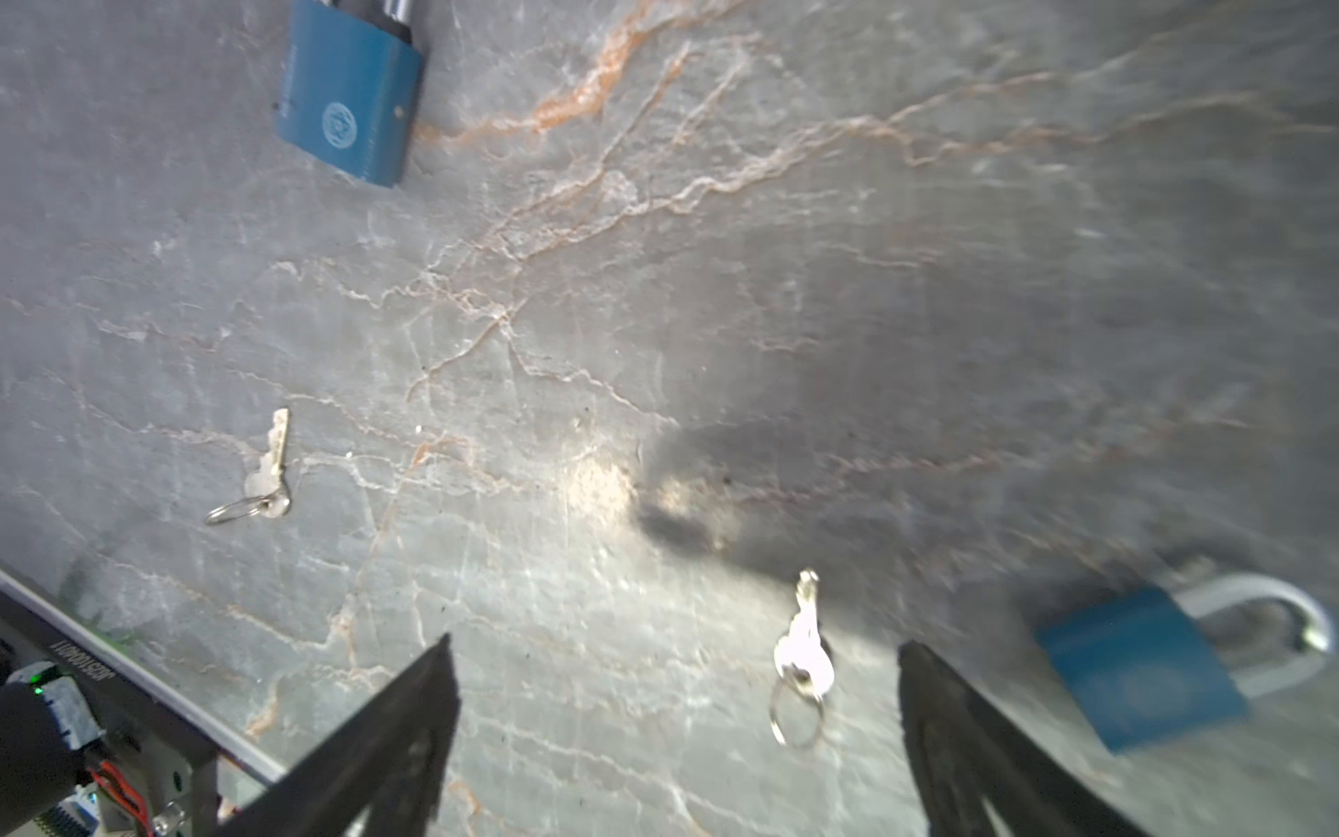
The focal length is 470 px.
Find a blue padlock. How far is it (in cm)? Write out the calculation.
Position in the image: (351, 77)
Endpoints: (285, 76), (415, 95)
Span in pixels = √((415 - 285)² + (95 - 76)²) = 131 px
Physical span ≈ 3.6 cm
Distance from the camera = focal length × physical span / span in pixels = 470 × 3.6 / 131 = 12.9 cm
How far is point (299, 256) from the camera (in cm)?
15.6
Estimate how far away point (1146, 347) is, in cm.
9.0
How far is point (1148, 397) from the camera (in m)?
0.09
